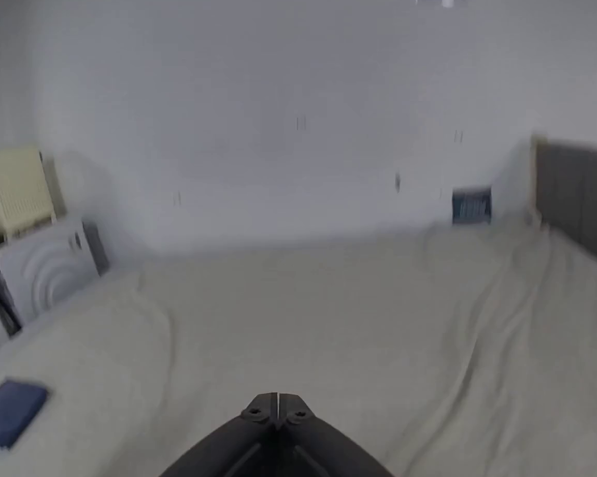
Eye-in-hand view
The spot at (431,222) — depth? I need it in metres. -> 1.148 metres.
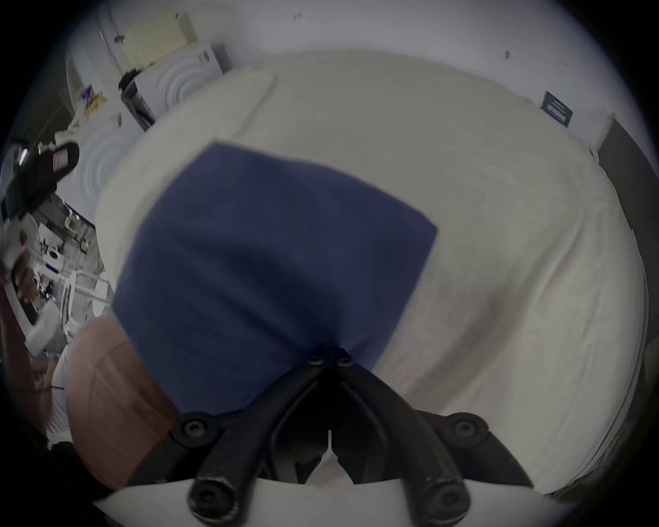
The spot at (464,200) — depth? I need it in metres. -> 0.129 metres.
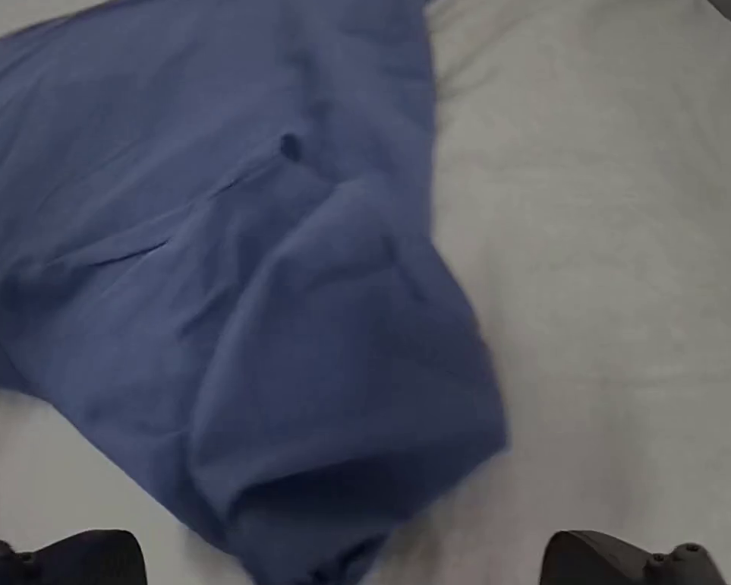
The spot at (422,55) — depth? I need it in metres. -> 0.235 metres.
